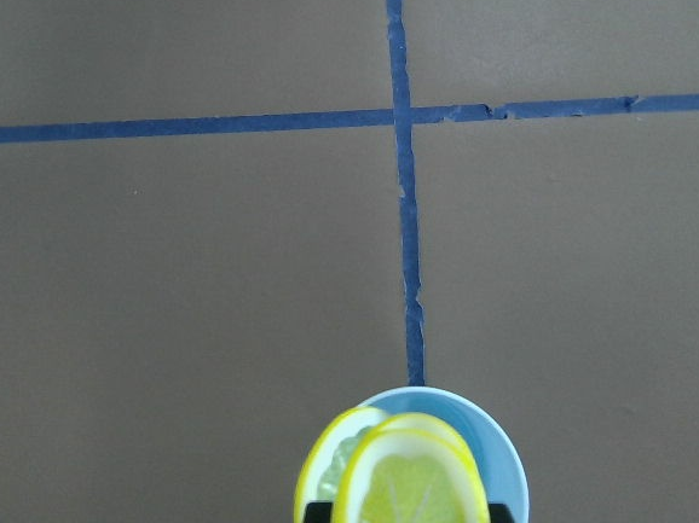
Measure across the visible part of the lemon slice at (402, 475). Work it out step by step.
Real span ~ 3.6 cm
Endpoints: (344, 475), (478, 475)
Apparent span = 478 - 344 = 134 px
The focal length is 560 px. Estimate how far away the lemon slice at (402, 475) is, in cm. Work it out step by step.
Distance = focal length * real span / apparent span = 560 * 3.6 / 134 = 15.0 cm
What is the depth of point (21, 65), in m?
0.332
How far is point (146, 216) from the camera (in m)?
0.312
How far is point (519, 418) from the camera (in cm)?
28.7
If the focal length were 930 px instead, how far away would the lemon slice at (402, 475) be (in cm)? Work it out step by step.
Distance = focal length * real span / apparent span = 930 * 3.6 / 134 = 25.0 cm
